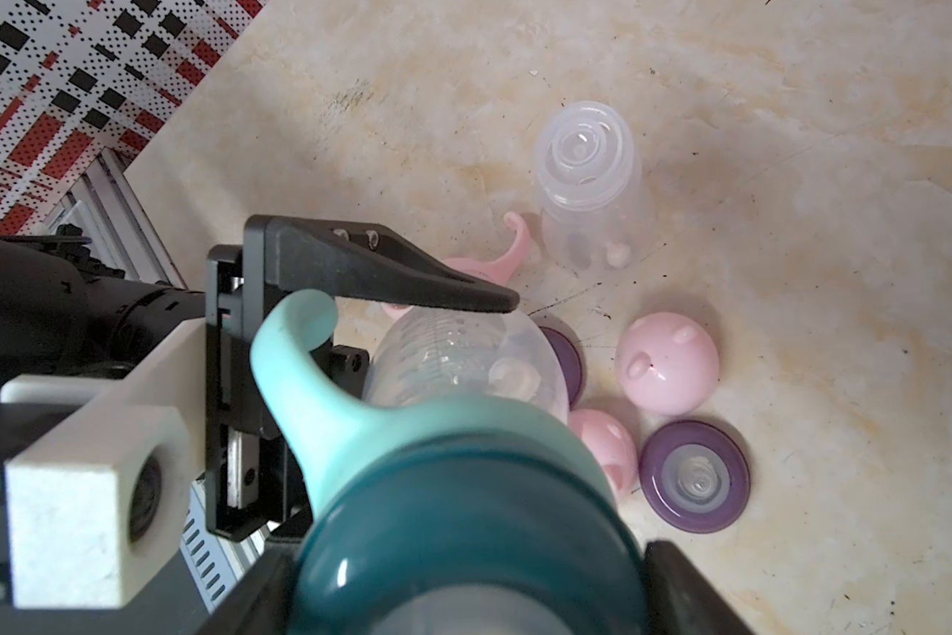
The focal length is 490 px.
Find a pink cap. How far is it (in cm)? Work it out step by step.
Position in the image: (667, 354)
Endpoints: (616, 364), (718, 364)
Apparent size = 718 - 616 = 102 px
True size ~ 6.3 cm
Depth = focal length * true size / apparent size = 490 * 6.3 / 102 = 30.3 cm
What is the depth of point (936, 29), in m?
0.338
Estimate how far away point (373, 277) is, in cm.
16.3
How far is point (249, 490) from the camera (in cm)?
18.5
